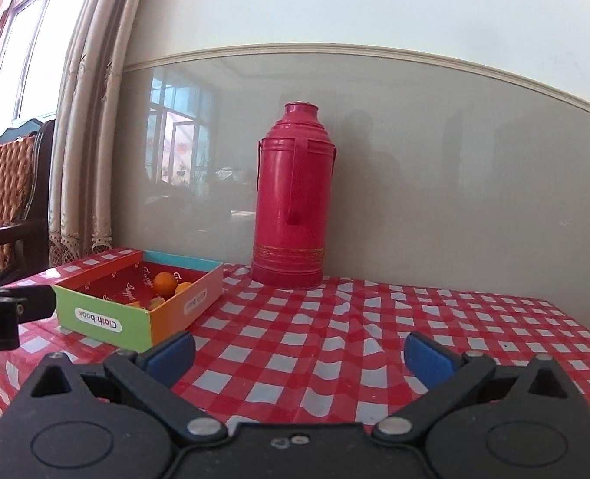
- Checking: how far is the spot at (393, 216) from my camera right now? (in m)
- 0.718 m
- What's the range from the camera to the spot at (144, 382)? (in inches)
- 2.7 in
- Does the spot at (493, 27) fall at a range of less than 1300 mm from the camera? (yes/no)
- yes
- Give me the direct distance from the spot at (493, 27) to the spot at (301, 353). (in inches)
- 36.1 in
